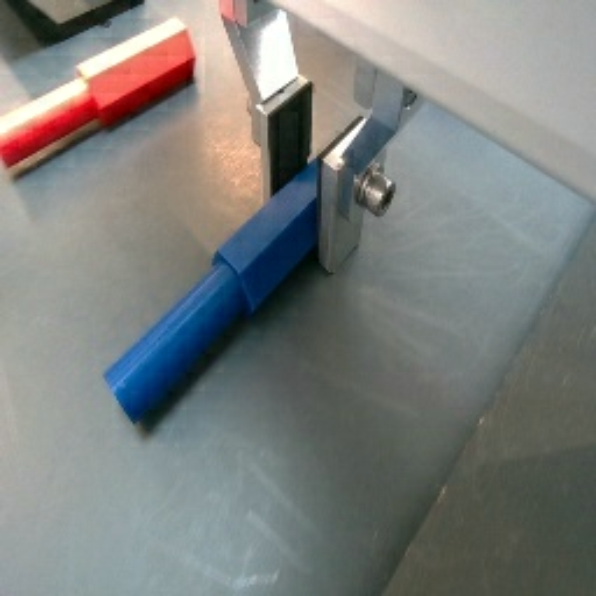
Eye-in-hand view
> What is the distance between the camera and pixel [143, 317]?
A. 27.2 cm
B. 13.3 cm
B. 13.3 cm
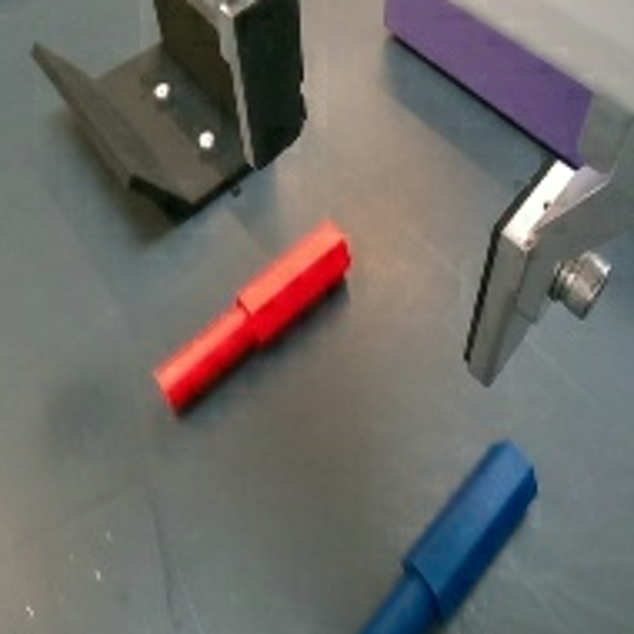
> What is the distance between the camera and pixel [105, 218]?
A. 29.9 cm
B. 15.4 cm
A. 29.9 cm
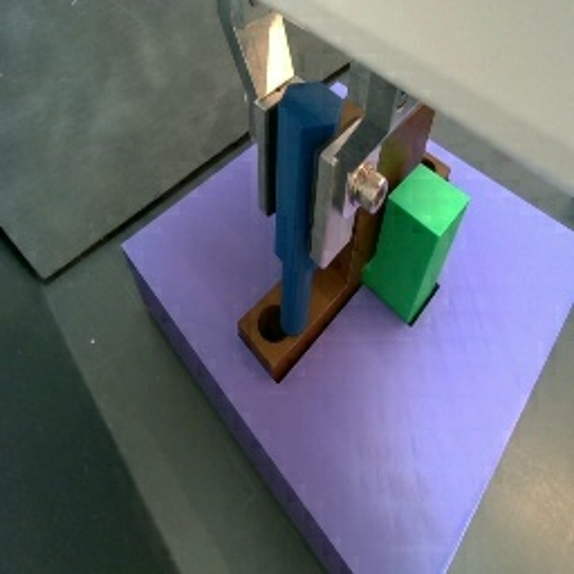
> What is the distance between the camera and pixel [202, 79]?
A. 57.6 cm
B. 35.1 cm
B. 35.1 cm
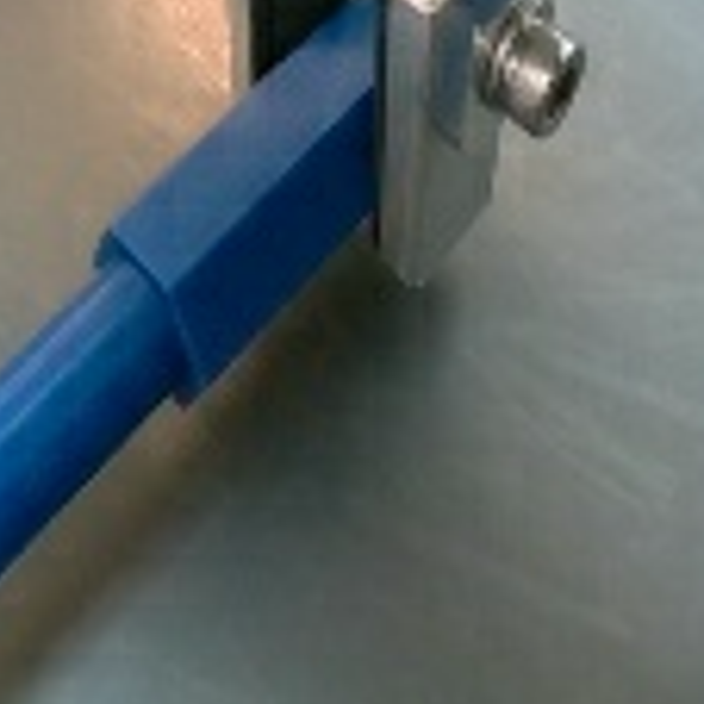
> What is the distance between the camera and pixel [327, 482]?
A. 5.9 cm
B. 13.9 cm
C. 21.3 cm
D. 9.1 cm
B. 13.9 cm
